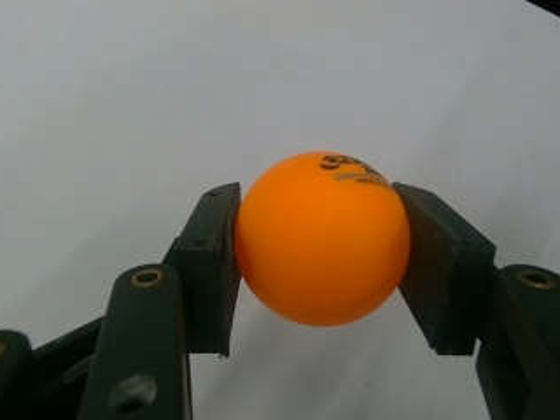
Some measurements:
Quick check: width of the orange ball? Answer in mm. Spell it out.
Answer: Thirty-nine millimetres
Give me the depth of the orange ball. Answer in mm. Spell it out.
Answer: Seventy-eight millimetres
